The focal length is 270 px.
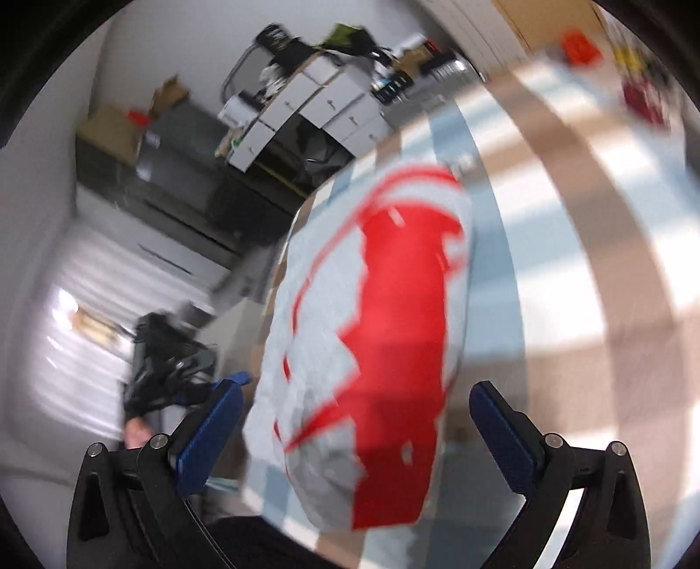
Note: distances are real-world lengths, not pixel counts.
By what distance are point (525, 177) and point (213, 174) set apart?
6.165 feet

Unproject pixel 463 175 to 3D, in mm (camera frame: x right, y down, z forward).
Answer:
(124, -151, 278)

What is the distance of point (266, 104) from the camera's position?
42.71 inches

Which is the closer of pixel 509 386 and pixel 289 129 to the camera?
pixel 509 386

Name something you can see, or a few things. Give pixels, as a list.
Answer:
- sweatshirt (394, 333)

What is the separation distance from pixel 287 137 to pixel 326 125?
0.621 m

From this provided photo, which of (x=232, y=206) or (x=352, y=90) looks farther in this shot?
(x=232, y=206)

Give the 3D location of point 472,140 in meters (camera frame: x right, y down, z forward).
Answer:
(0.154, -0.220, 0.294)

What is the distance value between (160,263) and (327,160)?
7.780ft

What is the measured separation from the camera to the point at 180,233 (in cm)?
216.6

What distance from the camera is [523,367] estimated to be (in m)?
0.162

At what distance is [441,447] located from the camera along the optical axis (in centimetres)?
17.9

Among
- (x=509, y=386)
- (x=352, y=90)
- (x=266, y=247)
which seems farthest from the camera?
(x=266, y=247)

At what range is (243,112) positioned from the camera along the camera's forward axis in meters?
1.121

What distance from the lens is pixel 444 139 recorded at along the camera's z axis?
33.9cm

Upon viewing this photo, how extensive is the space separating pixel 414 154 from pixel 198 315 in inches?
65.55

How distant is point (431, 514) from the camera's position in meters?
0.155

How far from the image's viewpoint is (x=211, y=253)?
245.6 centimetres
